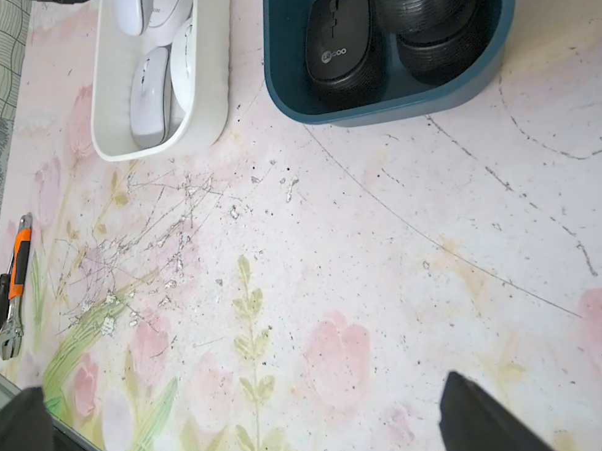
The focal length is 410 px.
- the white mouse near <152, 80> lateral offset from jaws (mm; positive means right): -105
- fingertips to the white storage box near <209, 91> along approach axis (mm): 328
- forward gap from the jaw tips along the approach axis to the white mouse near <152, 80> (mm): 399
- the white storage box near <209, 91> left/right from fingers (mm; use signs: + is right): -35
